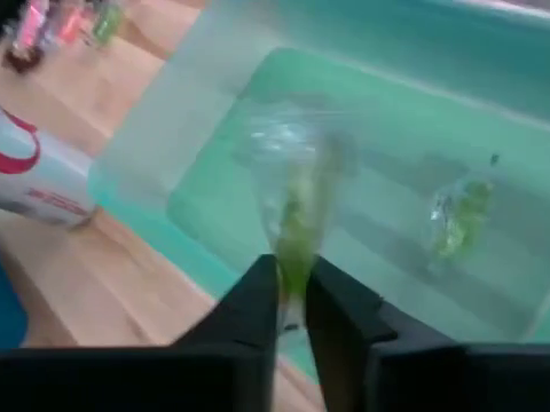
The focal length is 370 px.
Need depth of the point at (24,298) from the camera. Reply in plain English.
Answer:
Measured from the camera, the point at (24,298) is 30 centimeters away.
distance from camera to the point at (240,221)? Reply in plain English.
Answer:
The range from the camera to the point at (240,221) is 26 centimeters.
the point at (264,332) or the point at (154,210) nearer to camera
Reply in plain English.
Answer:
For the point at (264,332) versus the point at (154,210), closer to the camera is the point at (264,332).
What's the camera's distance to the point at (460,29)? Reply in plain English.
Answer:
The distance between the lens and the point at (460,29) is 20 centimeters.
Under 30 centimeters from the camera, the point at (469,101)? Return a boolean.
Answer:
true
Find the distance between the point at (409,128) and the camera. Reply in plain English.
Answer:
The z-distance from the camera to the point at (409,128) is 24 centimeters.
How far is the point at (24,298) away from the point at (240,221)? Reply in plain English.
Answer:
The vector from the point at (24,298) to the point at (240,221) has a length of 20 centimeters.
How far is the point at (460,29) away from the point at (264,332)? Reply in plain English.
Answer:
Going straight from the point at (460,29) to the point at (264,332) covers 20 centimeters.
